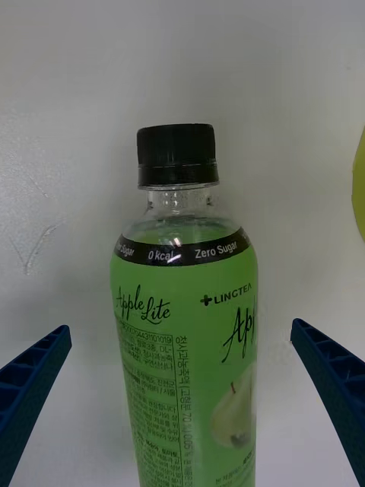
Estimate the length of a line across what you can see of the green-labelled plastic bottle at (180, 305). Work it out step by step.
True span ≈ 5.7 cm
Opposite edges: (113, 305), (257, 305)
Apparent span = 257 − 113 = 144 px
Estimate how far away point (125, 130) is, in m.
0.140
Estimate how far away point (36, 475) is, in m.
0.174
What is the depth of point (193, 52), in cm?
14.0
